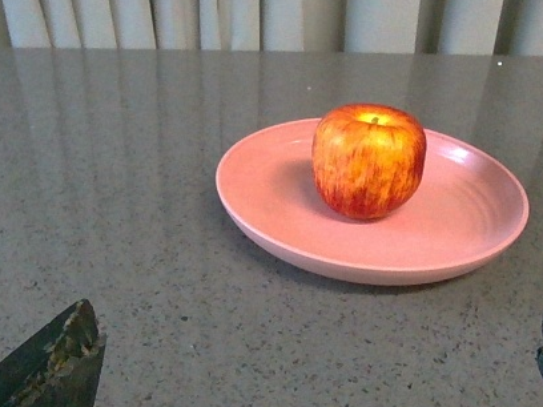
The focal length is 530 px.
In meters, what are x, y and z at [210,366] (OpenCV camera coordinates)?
(-0.027, 0.073, 0.239)

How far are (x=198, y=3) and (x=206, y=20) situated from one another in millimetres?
24

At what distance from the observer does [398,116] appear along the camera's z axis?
1.067ft

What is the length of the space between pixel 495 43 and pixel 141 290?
0.649 m

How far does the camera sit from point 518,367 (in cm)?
24.3

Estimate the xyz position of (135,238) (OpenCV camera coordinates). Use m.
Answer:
(-0.083, 0.021, 0.324)

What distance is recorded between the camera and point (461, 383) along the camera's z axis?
23.4 cm

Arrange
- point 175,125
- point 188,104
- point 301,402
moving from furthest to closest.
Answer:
point 188,104 → point 175,125 → point 301,402

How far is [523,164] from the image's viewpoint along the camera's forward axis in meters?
0.434

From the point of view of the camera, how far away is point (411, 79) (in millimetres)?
624

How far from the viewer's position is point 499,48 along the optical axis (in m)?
0.739

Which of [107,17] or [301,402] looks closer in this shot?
[301,402]

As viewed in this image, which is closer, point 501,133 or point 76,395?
point 76,395

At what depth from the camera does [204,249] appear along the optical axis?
315mm

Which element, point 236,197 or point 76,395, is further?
point 236,197

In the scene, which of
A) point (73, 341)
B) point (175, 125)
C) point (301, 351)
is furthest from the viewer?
point (175, 125)

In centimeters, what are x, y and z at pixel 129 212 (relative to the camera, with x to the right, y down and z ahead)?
(-9.4, 0.6, 35.0)

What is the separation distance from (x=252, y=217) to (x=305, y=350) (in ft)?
0.336

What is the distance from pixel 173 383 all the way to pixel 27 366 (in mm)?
161

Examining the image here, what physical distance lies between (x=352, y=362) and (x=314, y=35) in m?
0.568

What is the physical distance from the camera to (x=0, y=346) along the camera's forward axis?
0.804 feet

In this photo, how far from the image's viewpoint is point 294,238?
32.1 centimetres

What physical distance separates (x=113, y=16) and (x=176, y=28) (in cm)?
8.5
